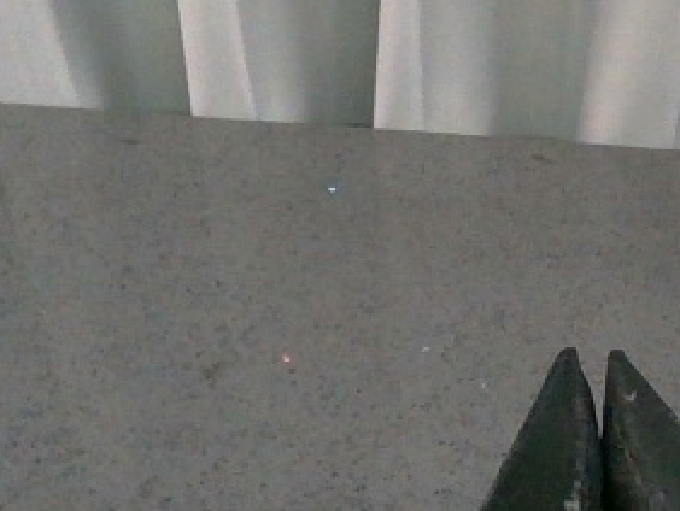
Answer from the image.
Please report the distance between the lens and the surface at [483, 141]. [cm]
68
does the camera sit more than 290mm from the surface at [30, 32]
yes
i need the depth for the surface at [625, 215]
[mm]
589
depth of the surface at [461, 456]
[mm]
437
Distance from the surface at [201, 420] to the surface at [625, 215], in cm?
29
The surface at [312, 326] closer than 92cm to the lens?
yes
